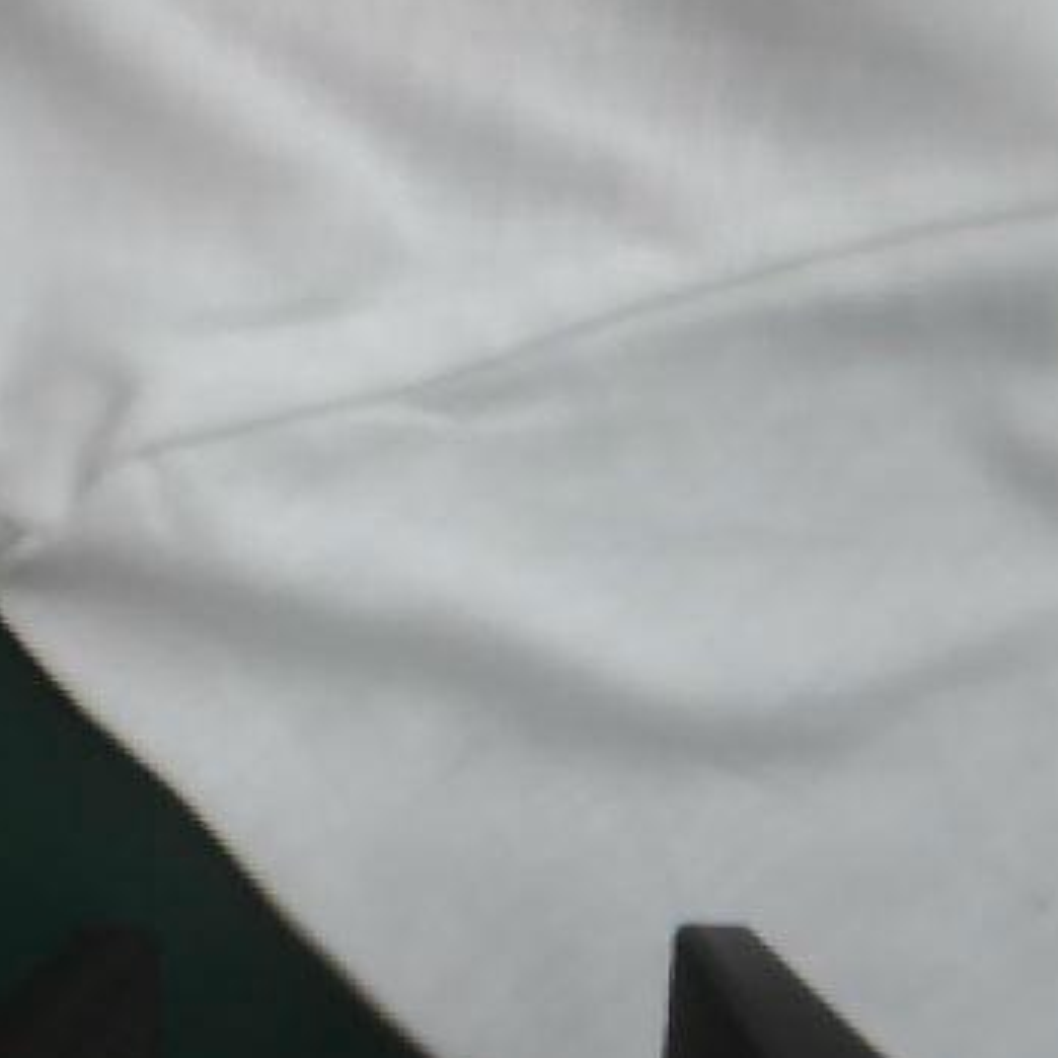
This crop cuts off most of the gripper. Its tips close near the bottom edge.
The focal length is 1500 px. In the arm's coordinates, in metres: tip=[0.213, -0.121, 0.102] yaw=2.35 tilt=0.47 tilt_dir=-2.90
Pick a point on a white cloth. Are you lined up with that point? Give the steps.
White cloth: pixel (1001, 484)
Spot straight below the gripper: (350, 967)
Offset right in the picture ≈ 0.076 m
Offset up in the picture ≈ 0.049 m
Picture right, in the arm's axes = (cos(yaw), sin(yaw)) = (cos(2.35), sin(2.35)) = (-0.703, 0.711)
Picture up, in the arm's axes = (-sin(yaw), cos(yaw)) = (-0.711, -0.703)
Move = offset right × picture right + offset up × picture up = 0.076 × (-0.703, 0.711) + 0.049 × (-0.711, -0.703) = (-0.088, 0.020) m
New position = tip + move = (0.213, -0.121) + (-0.088, 0.020) = (0.125, -0.101) m
Length of the move = √((-0.088)² + 0.020²) = 0.090 m
Lined up (within 0.02 m)? 0.090 ≥ 0.02, so no
